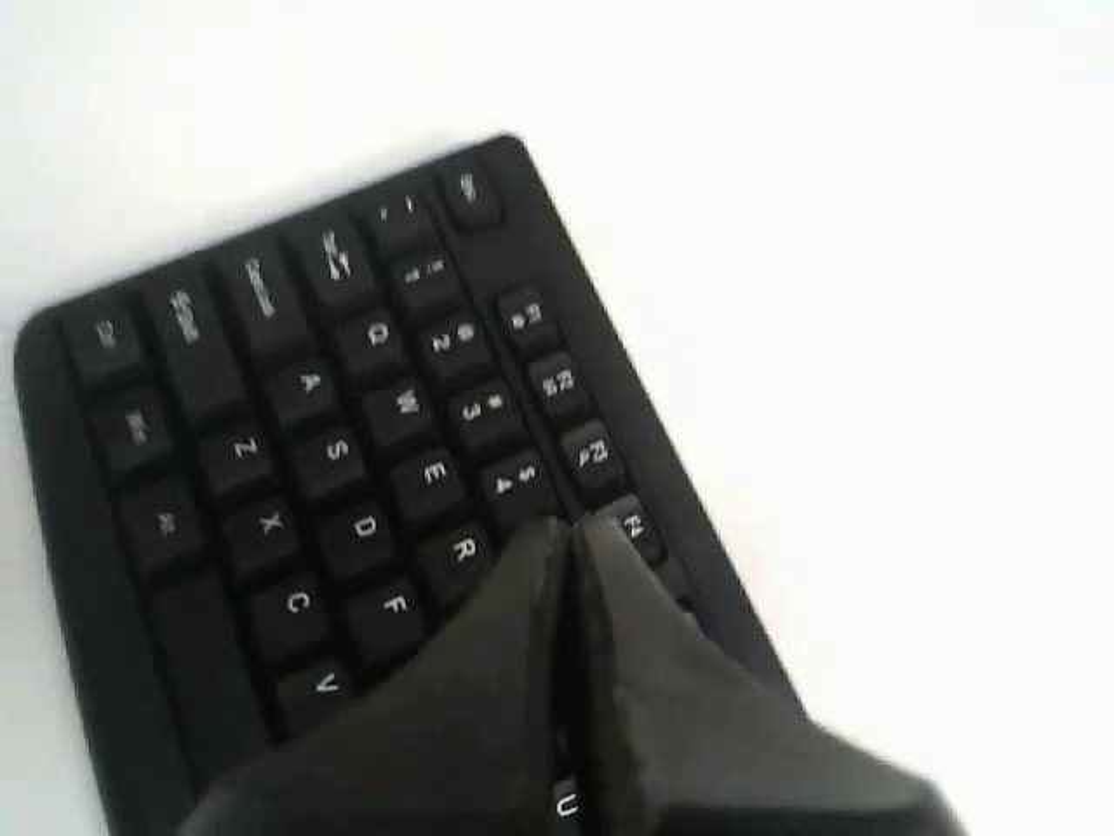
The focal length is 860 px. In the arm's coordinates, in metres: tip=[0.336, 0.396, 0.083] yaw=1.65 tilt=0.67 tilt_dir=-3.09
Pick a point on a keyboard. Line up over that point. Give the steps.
Keyboard: at (296, 427)
Spot straight below the gripper: (542, 636)
Gap right in the picture ≈ -0.060 m
Gap up in the picture ≈ 0.046 m
Picture right, in the arm's axes = (cos(yaw), sin(yaw)) = (cos(1.65), sin(1.65)) = (-0.079, 0.997)
Picture up, in the arm's axes = (-sin(yaw), cos(yaw)) = (-0.997, -0.079)
Move = gap right · picture right + gap up · picture up = -0.060 · (-0.079, 0.997) + 0.046 · (-0.997, -0.079) = (-0.041, -0.063) m
Goal = tip + move = (0.336, 0.396) + (-0.041, -0.063) = (0.295, 0.333) m
Distance to move = √((-0.041)² + (-0.063)²) = 0.075 m
Lined up already (within 0.02 m)? 0.075 ≥ 0.02, so no
